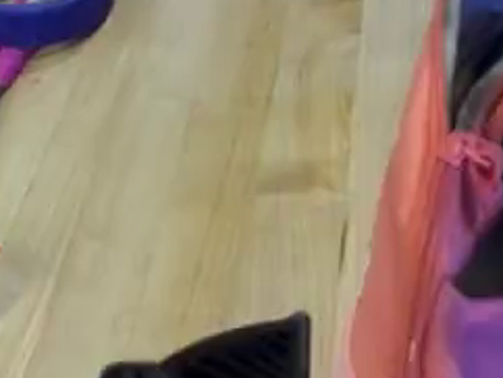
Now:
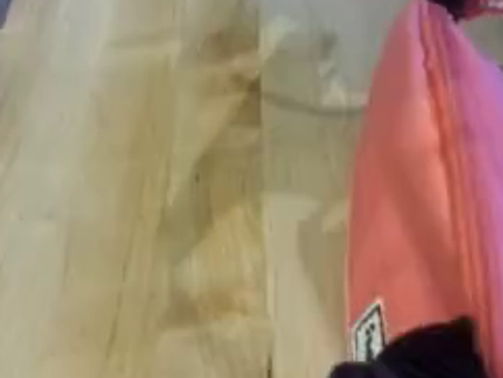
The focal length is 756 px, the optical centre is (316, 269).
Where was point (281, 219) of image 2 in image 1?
[368, 114]
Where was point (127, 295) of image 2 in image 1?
[234, 165]
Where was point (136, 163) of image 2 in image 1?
[249, 56]
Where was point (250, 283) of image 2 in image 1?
[336, 164]
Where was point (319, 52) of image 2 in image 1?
out of view
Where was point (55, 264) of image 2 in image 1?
[177, 135]
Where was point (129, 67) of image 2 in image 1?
out of view
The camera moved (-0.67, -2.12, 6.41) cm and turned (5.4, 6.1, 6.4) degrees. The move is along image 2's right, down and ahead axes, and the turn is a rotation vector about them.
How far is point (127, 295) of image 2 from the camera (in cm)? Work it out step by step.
Same point in image 1: (234, 165)
Lens distortion: small
With the camera's turn undone = (234, 165) rotated by (-5.4, -6.1, -6.4) degrees = (145, 250)
Parallax in y = 250 - 295 = -45 px
Pixels from centre = 250 - 269 = -19 px
Depth = (focal length × move down - pixels from centre × move ahead) / parallax = (756 × (-2.12) - (-19) × 6.41) / (-45) = (-1602.72 - (-121.79)) / (-45) = -1480.93 / (-45) = 32.9 cm
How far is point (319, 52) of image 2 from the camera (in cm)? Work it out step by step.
Same point in image 1: out of view, so can't triangulate
Estimated depth ≈ 42.1 cm
